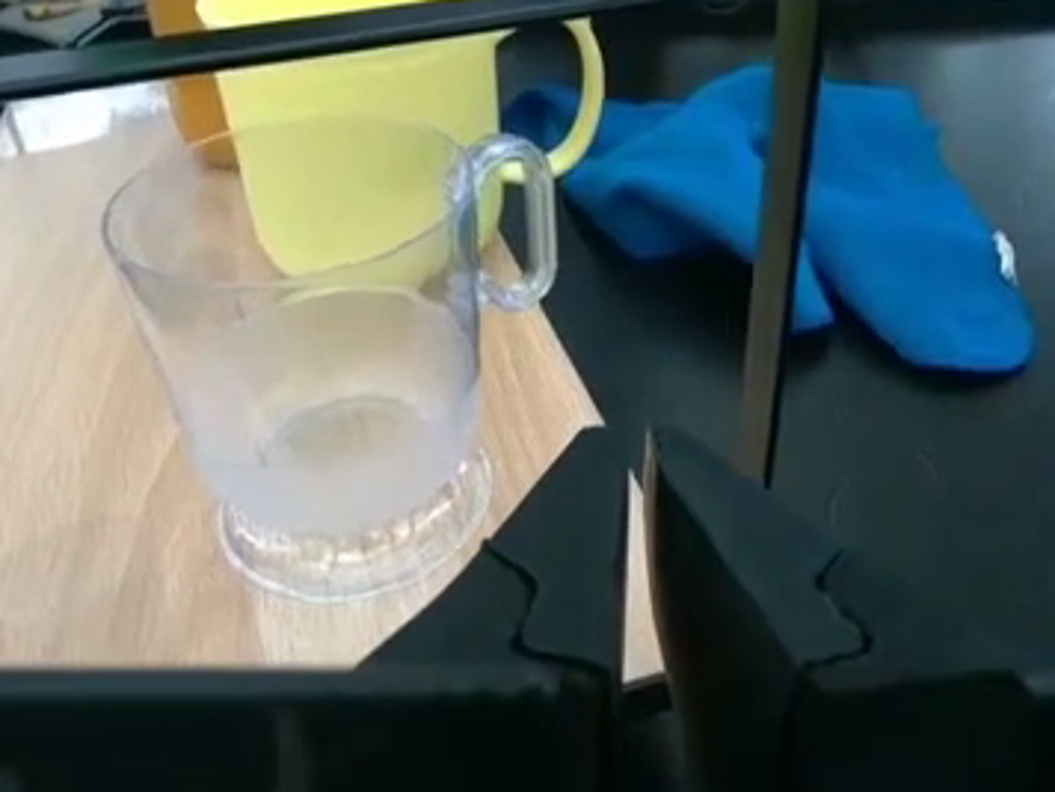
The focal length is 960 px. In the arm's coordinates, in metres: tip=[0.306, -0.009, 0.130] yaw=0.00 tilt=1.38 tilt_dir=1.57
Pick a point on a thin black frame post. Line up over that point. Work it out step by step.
Thin black frame post: pixel (783, 212)
Spot straight below the gripper: below the image
Gap right in the image ≈ 0.024 m
Gap up in the image ≈ 0.038 m
Image right, in the arm's axes = (cos(yaw), sin(yaw)) = (cos(0.00), sin(0.00)) = (1.000, 0.000)
Image up, in the arm's axes = (-sin(yaw), cos(yaw)) = (0.000, 1.000)
Move = gap right × image right + gap up × image up = 0.024 × (1.000, 0.000) + 0.038 × (0.000, 1.000) = (0.024, 0.038) m
New position = tip + move = (0.306, -0.009) + (0.024, 0.038) = (0.330, 0.029) m
Length of the move = √(0.024² + 0.038²) = 0.045 m
Lined up already (within 0.02 m)? 0.045 ≥ 0.02, so no
